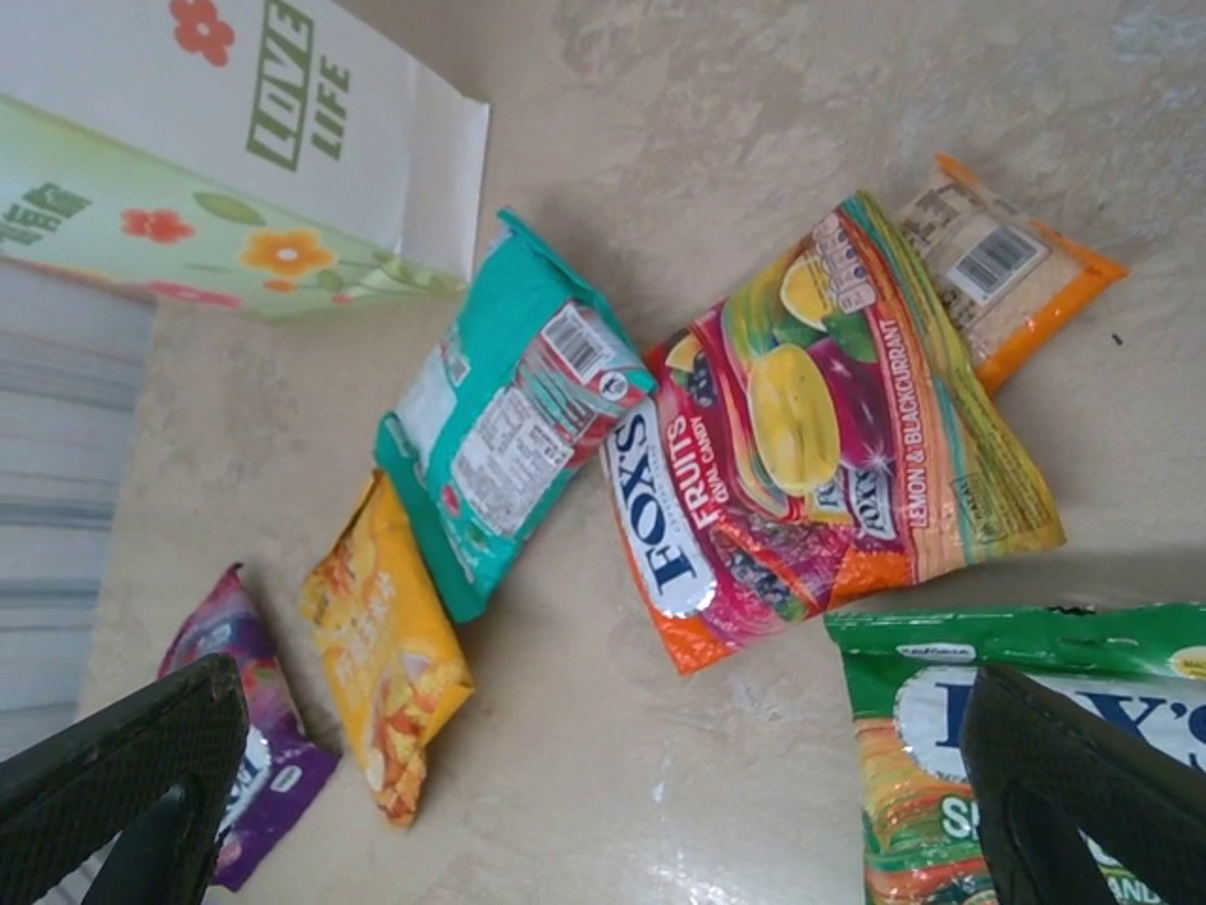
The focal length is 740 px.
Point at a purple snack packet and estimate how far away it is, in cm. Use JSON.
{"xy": [287, 768], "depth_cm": 42.2}
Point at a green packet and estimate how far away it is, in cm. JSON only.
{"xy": [1127, 664], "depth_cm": 20.9}
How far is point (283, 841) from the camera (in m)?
0.446
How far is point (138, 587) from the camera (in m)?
0.610
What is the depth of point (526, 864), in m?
0.338
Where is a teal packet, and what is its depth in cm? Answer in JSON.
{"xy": [534, 372], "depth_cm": 32.7}
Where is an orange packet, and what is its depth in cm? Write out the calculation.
Location: (1010, 278)
Edges: (929, 185), (1058, 330)
Span in the image = sqrt((1058 - 929)^2 + (330 - 185)^2) = 194 px
Real span ≈ 6.7 cm
Distance from the camera = focal length * real span / span in the image = 740 * 6.7 / 194 = 25.6 cm
